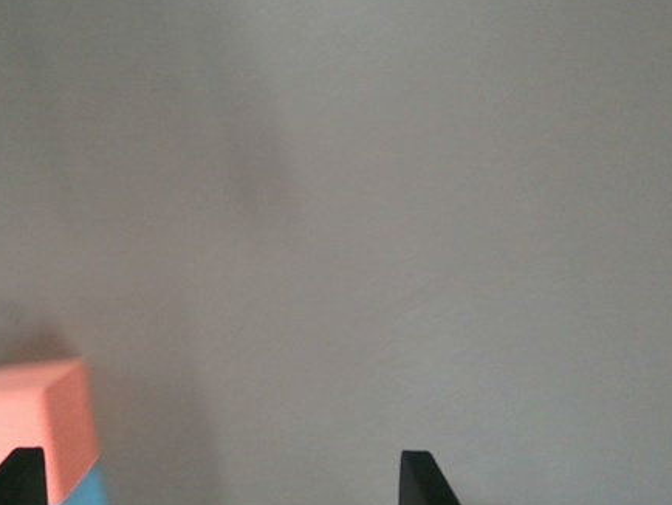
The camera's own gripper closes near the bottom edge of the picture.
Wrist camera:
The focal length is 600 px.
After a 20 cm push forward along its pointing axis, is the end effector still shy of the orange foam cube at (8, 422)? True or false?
False
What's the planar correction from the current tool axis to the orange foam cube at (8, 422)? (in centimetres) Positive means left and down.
11.1, 2.8
